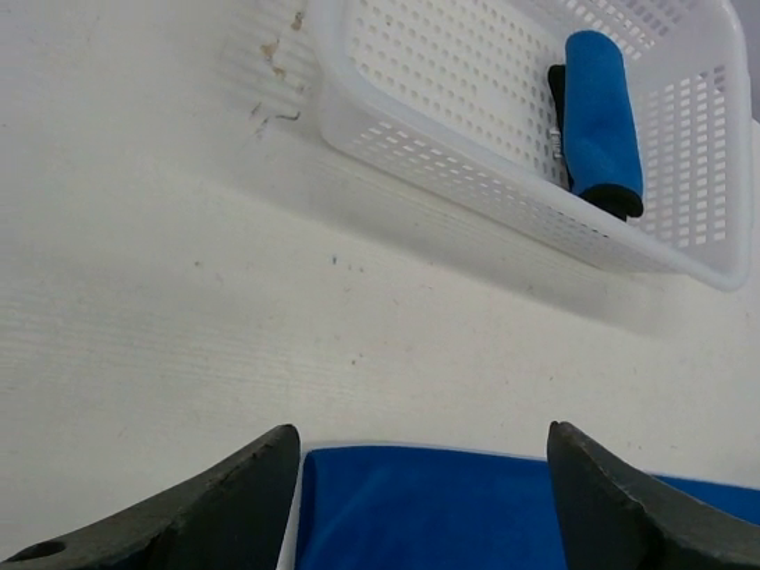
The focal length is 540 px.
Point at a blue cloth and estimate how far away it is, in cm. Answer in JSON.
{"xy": [602, 152], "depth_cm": 41.3}
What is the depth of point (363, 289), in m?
0.338
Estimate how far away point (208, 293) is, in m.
0.287
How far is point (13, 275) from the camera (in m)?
0.242
